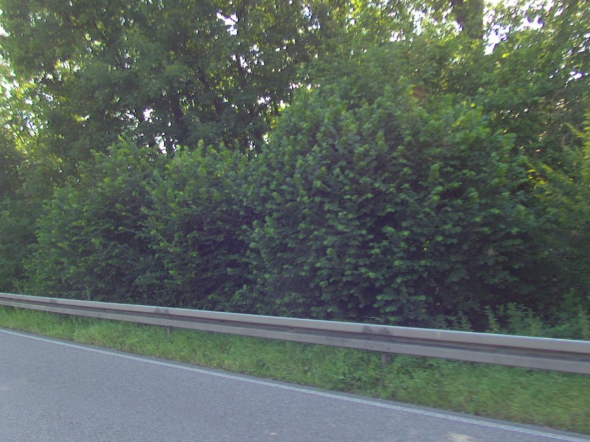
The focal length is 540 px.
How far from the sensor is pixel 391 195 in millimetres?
8488

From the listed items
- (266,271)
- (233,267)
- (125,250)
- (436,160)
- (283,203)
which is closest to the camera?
(436,160)

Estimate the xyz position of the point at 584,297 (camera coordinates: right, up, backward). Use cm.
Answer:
(413, -108, -815)

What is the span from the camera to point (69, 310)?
10.8 metres

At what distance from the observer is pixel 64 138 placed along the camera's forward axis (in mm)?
22049

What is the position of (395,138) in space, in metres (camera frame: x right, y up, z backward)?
(1.61, 1.30, -9.01)

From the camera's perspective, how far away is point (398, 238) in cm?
811

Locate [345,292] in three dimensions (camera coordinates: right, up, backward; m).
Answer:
(0.82, -1.16, -9.02)

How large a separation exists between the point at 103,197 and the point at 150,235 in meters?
2.06

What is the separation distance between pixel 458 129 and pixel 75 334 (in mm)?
8156

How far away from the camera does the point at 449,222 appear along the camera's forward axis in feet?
26.8

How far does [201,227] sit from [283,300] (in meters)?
2.88

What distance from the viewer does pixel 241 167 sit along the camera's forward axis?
11181 mm

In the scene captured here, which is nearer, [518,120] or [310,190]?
[310,190]

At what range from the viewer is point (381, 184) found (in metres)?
8.26

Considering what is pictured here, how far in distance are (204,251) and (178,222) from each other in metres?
0.81

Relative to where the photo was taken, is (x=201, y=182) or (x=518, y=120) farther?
(x=518, y=120)

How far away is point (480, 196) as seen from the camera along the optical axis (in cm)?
808

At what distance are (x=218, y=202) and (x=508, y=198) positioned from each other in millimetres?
5210

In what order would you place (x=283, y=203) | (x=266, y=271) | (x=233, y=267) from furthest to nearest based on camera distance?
1. (x=233, y=267)
2. (x=266, y=271)
3. (x=283, y=203)

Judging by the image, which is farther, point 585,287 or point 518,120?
point 518,120

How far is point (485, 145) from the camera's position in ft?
29.6

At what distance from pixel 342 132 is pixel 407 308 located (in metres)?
2.91
